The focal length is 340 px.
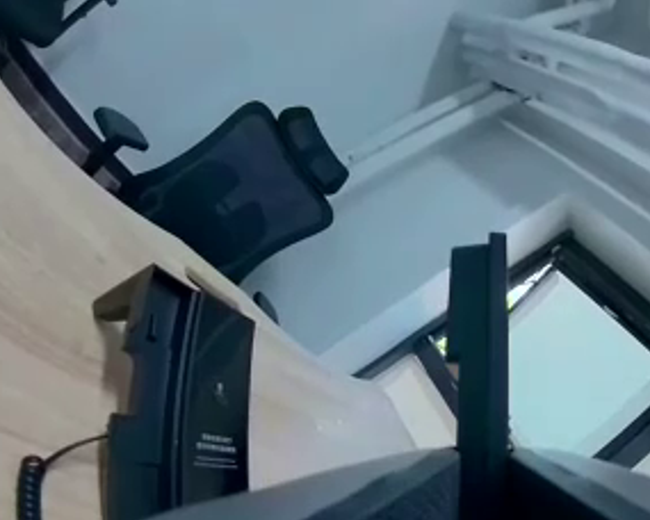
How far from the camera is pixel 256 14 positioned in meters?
1.466

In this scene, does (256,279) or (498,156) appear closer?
(498,156)

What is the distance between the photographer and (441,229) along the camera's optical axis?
4.539ft

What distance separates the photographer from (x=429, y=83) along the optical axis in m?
1.826

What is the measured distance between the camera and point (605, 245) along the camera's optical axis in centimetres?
107.3

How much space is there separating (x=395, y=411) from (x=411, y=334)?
0.513 m

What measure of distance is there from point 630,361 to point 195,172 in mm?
1750

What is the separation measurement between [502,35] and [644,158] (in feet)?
2.868

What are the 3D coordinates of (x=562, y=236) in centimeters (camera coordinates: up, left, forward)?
(12.7, -103.5, 128.9)

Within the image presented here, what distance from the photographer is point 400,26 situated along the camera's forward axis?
1607 mm

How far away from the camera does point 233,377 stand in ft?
0.991

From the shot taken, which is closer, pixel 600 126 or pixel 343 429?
pixel 343 429

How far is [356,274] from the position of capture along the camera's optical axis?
1469mm

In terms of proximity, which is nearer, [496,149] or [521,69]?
[521,69]

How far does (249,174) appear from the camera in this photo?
120.3 centimetres

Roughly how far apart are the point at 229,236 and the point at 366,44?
1195 millimetres

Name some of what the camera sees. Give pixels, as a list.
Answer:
- handset [149,397]

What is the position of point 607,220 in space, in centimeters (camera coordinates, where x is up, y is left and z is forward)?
(17.4, -101.9, 98.1)
